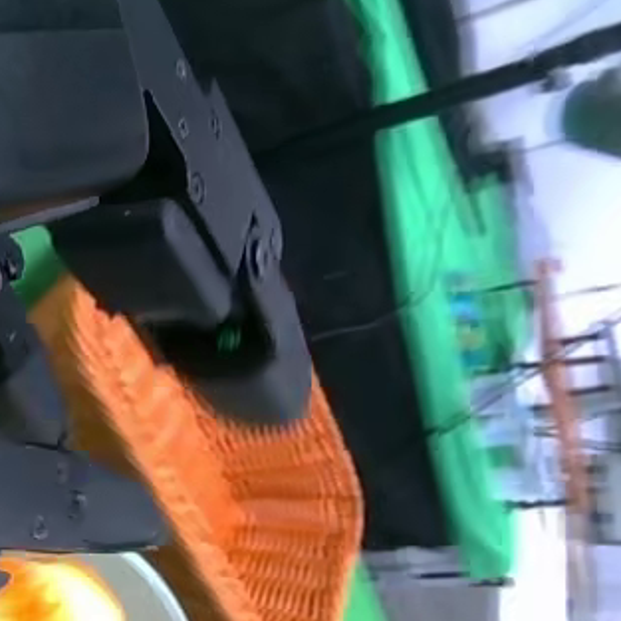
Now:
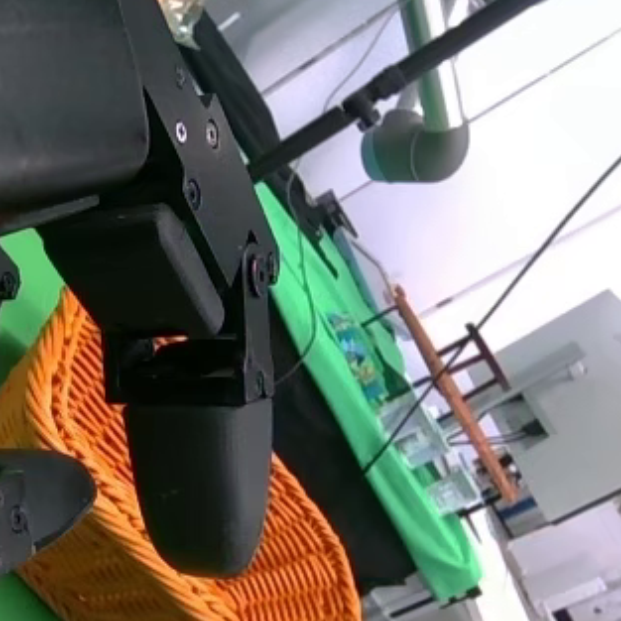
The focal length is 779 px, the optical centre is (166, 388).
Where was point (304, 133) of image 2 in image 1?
[479, 78]
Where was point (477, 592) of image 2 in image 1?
[509, 582]
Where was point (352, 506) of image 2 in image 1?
[412, 464]
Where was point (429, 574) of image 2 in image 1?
[470, 551]
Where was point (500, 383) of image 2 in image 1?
[617, 391]
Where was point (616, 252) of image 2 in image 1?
out of view
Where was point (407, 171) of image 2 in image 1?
[602, 140]
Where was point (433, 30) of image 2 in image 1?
out of view
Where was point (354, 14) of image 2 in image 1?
out of view
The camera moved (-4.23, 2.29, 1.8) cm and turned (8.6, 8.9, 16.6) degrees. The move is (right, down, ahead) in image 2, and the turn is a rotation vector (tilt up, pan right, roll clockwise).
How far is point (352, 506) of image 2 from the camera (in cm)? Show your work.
In image 1: (412, 464)
Lens distortion: small
Without the rotation = (412, 464) rotated by (-8.6, -8.9, -16.6) degrees = (317, 522)
Disparity in x = 317 - 352 = -35 px
Pixels from centre = 317 - 166 = 151 px
Depth = (focal length × move right - pixels from centre × move ahead) / disparity = (779 × (-4.23) - 151 × 1.8) / (-35) = (-3295.17 - 271.8) / (-35) = -3566.97 / (-35) = 101.9 cm
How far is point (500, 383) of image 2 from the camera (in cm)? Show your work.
In image 1: (617, 391)
Lens distortion: small
Without the rotation = (617, 391) rotated by (-8.6, -8.9, -16.6) degrees = (469, 399)
Disparity in x = 469 - 500 = -31 px
Pixels from centre = 469 - 166 = 303 px
Depth = (focal length × move right - pixels from centre × move ahead) / disparity = (779 × (-4.23) - 303 × 1.8) / (-31) = (-3295.17 - 545.4) / (-31) = -3840.57 / (-31) = 123.9 cm
